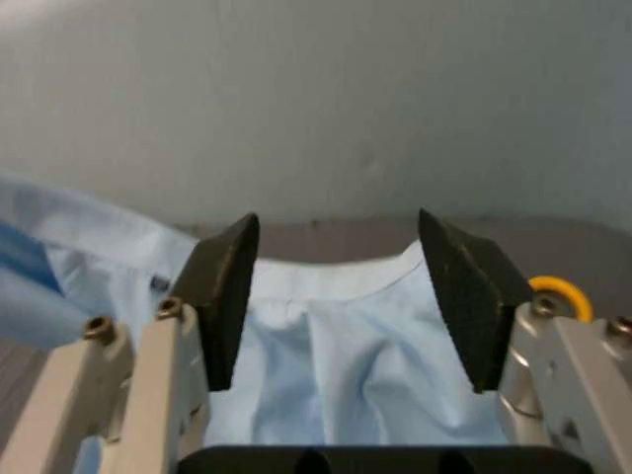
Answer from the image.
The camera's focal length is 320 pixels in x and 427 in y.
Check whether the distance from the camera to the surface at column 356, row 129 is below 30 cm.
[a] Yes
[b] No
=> [b] No
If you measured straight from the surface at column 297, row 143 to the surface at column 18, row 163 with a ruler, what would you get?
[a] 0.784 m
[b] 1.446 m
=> [a] 0.784 m
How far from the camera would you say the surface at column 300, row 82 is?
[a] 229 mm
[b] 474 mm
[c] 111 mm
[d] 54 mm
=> [b] 474 mm
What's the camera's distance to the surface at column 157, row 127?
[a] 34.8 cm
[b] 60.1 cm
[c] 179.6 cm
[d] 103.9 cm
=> [b] 60.1 cm
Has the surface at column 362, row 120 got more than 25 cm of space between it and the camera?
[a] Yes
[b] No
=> [a] Yes
